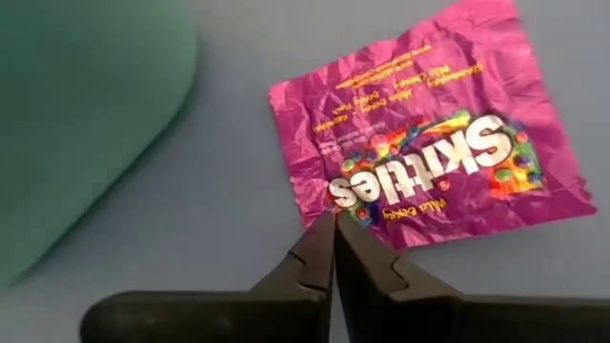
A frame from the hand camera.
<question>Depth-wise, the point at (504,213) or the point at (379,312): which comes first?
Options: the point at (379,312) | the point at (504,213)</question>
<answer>the point at (379,312)</answer>
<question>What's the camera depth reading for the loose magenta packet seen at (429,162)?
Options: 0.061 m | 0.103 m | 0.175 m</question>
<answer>0.103 m</answer>
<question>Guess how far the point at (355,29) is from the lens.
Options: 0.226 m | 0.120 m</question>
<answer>0.120 m</answer>
